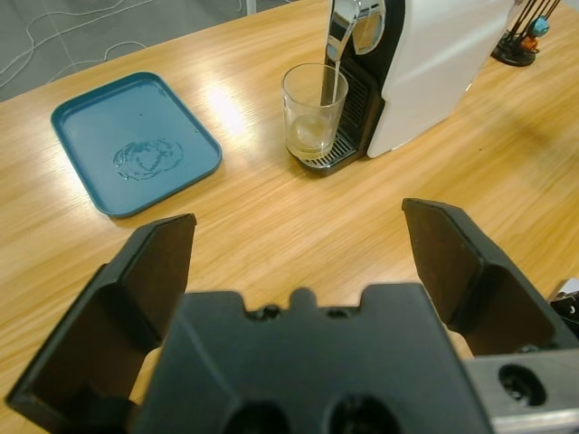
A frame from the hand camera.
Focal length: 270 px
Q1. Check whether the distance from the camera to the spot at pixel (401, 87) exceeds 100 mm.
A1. Yes.

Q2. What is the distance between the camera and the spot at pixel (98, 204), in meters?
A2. 0.325

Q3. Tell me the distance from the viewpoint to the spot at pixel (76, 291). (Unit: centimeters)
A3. 28.9

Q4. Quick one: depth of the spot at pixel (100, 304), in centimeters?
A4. 6.9

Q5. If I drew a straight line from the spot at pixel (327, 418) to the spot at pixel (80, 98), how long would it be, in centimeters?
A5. 54.2

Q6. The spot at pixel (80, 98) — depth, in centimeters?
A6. 40.0

